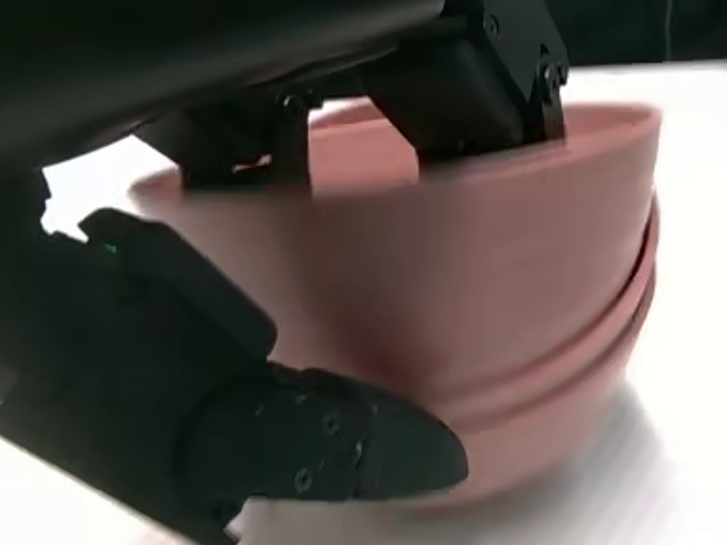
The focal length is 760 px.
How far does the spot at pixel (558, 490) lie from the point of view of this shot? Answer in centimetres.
21.1 centimetres
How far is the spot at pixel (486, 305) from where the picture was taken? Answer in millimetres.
140 millimetres
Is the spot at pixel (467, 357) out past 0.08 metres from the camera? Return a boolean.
true
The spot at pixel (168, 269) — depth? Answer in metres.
0.105 metres
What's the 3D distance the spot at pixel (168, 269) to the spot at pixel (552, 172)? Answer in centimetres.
6.6 centimetres
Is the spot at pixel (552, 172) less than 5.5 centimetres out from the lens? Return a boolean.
false
